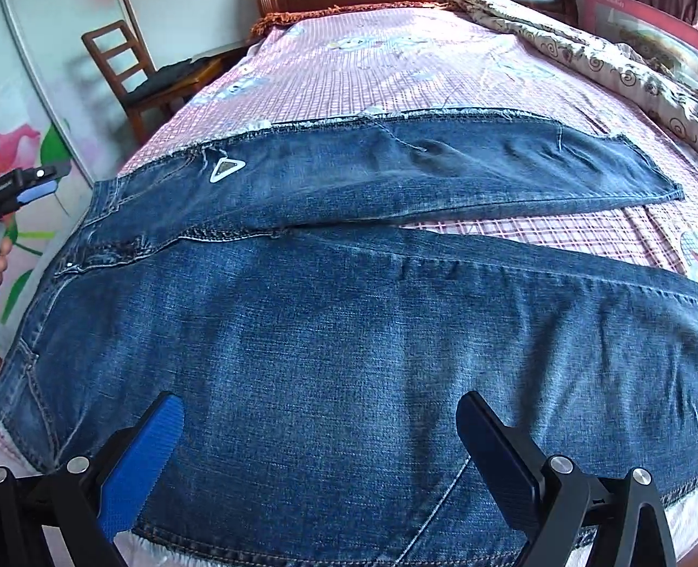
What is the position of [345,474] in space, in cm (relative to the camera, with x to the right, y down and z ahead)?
(0.0, 9.0, 14.1)

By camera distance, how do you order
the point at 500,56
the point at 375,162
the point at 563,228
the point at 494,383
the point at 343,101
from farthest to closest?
the point at 500,56
the point at 343,101
the point at 375,162
the point at 563,228
the point at 494,383

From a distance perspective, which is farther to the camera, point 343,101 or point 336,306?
point 343,101

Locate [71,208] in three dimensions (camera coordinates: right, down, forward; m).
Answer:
(-1.154, -0.342, 1.022)

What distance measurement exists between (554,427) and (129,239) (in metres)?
0.351

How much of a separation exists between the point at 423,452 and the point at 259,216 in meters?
0.193

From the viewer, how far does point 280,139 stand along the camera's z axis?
34.5 cm

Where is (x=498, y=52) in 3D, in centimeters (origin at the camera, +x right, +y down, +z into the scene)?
(40.1, -60.4, 65.2)

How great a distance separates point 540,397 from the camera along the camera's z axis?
0.497ft

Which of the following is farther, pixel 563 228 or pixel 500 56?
pixel 500 56

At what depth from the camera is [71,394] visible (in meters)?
0.165

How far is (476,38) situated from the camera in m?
0.734

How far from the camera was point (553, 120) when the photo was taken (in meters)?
0.336

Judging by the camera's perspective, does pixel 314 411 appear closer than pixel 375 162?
Yes

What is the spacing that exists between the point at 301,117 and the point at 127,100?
1.130 m

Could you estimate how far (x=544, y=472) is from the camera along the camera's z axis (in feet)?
0.209

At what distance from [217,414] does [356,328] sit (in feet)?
0.304

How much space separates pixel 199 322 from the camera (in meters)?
0.200

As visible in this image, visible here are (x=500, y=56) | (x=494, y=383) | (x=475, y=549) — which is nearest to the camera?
(x=475, y=549)

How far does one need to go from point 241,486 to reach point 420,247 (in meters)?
0.184

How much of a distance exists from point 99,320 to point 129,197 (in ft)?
0.620

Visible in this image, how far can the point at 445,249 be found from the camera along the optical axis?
8.77 inches

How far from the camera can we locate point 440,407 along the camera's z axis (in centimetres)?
15.6
